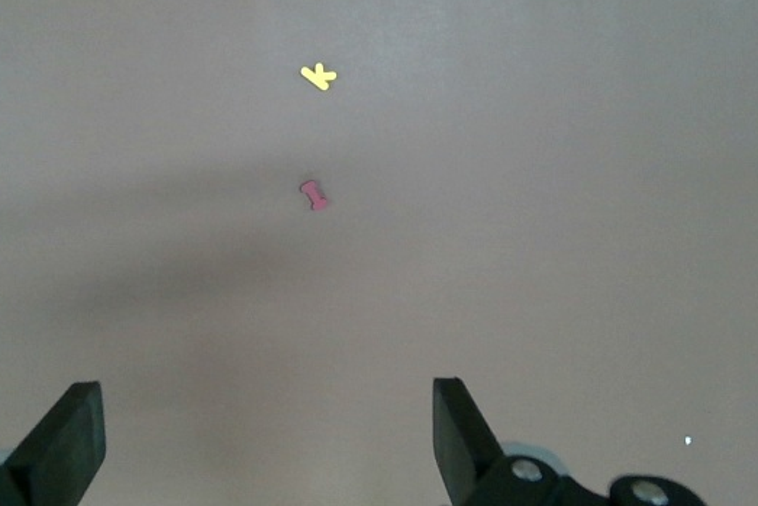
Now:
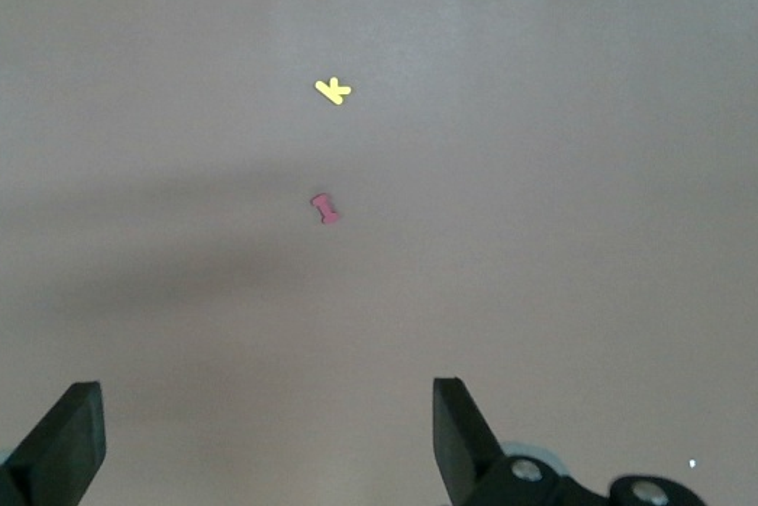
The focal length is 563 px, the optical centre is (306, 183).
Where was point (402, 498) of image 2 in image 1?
[399, 482]
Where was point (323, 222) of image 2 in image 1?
[313, 209]
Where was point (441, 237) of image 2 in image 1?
[431, 221]
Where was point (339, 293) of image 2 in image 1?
[331, 280]
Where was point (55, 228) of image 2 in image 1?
[46, 221]
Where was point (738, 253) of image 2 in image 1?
[733, 230]
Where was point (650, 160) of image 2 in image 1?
[641, 138]
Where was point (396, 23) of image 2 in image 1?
[380, 7]
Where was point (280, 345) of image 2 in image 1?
[273, 333]
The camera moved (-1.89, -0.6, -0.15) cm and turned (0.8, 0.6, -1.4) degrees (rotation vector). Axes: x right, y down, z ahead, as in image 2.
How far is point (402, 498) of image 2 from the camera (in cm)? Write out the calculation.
Match in image 1: (399, 482)
Lens distortion: small
Without the rotation = (399, 482) rotated by (-0.8, -0.6, 1.4) degrees = (386, 494)
Parallax in x = 386 − 402 = -16 px
Pixels from centre = 386 − 306 = 80 px
Depth = (focal length × move right − pixels from centre × move ahead) ÷ parallax = (563 × (-1.89) − 80 × (-0.15)) ÷ (-16) = (-1064.07 − (-12)) ÷ (-16) = -1052.07 ÷ (-16) = 65.8 cm
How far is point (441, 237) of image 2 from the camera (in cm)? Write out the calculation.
Match in image 1: (431, 221)
Lens distortion: small
Without the rotation = (431, 221) rotated by (-0.8, -0.6, 1.4) degrees = (424, 232)
Parallax in x = 424 − 441 = -17 px
Pixels from centre = 424 − 306 = 118 px
Depth = (focal length × move right − pixels from centre × move ahead) ÷ parallax = (563 × (-1.89) − 118 × (-0.15)) ÷ (-17) = (-1064.07 − (-17.7)) ÷ (-17) = -1046.37 ÷ (-17) = 61.6 cm
